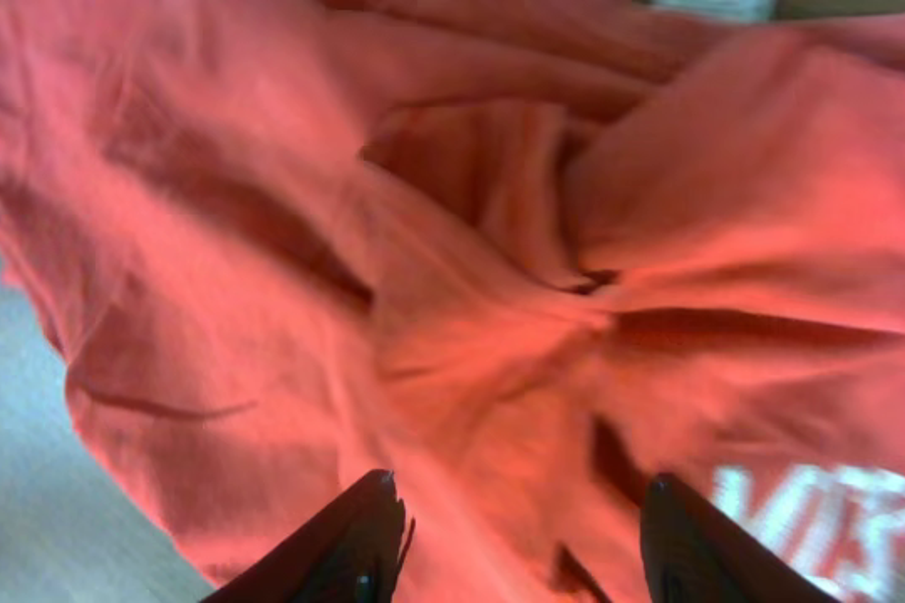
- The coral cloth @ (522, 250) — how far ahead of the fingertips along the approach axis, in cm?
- 7.0 centimetres
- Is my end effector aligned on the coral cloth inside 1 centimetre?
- Nope
